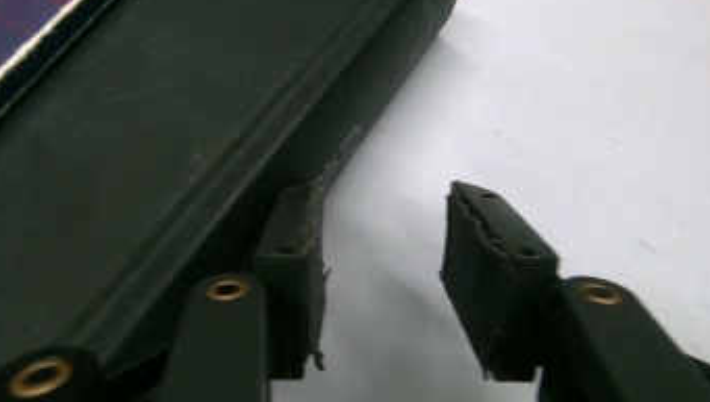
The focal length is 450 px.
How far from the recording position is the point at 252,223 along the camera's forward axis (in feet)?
0.274

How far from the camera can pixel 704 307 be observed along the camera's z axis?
12.4cm

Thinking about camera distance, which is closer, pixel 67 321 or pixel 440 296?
pixel 67 321

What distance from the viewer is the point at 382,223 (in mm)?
130

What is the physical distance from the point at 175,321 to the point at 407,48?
0.102 m

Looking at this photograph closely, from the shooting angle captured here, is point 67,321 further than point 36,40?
No

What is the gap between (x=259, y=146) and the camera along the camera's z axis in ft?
0.315

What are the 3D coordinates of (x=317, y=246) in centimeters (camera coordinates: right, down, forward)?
(-0.6, 0.8, 7.8)

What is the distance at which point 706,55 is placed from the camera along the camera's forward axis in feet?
0.588

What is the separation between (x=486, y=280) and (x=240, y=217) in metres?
0.046

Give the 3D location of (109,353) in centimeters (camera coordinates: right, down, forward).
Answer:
(-3.5, 2.2, 6.4)

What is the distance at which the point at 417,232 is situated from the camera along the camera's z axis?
0.130m

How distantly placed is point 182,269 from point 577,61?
0.162m

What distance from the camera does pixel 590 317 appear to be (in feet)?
0.206

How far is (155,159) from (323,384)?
0.209ft

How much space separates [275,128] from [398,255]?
5.0cm

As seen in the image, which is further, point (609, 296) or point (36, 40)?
point (36, 40)

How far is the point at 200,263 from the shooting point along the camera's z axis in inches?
3.26

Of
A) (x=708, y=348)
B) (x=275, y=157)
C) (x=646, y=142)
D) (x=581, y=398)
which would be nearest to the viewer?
(x=581, y=398)

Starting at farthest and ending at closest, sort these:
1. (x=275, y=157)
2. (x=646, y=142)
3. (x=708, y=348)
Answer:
(x=646, y=142)
(x=708, y=348)
(x=275, y=157)

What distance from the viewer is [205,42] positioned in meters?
0.111

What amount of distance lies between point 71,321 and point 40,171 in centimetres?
3.8

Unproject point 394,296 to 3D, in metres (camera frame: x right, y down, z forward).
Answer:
(0.010, 0.025, 0.119)
